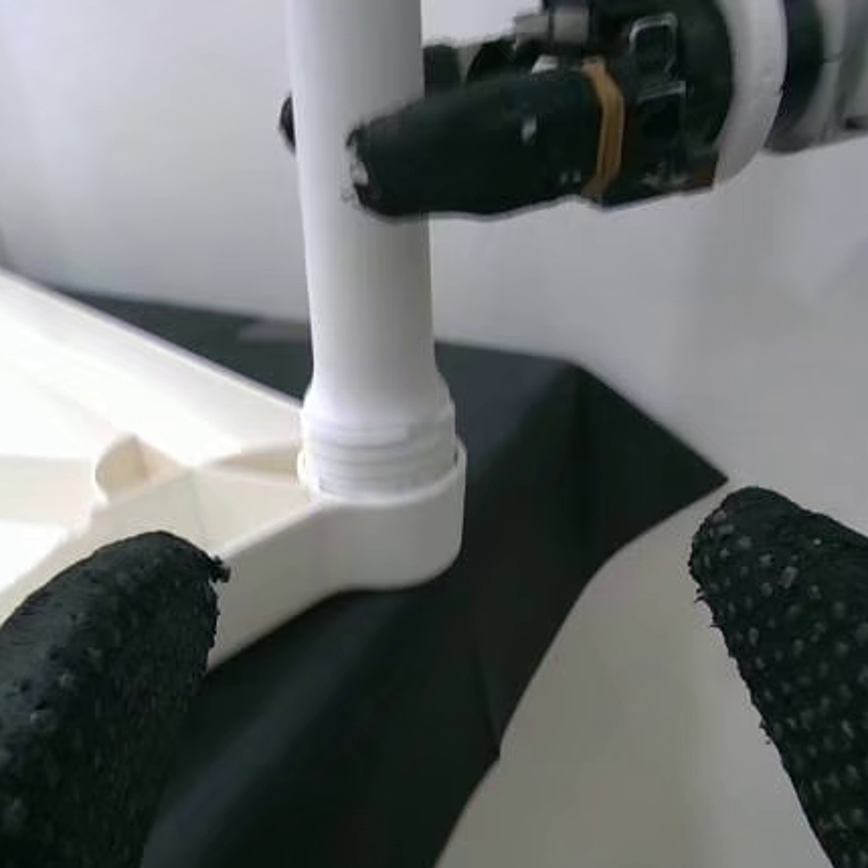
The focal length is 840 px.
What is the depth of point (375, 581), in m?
0.29
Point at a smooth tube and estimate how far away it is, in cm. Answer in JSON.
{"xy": [377, 405], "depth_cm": 27.6}
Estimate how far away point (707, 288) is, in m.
0.41
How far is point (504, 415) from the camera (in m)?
0.40
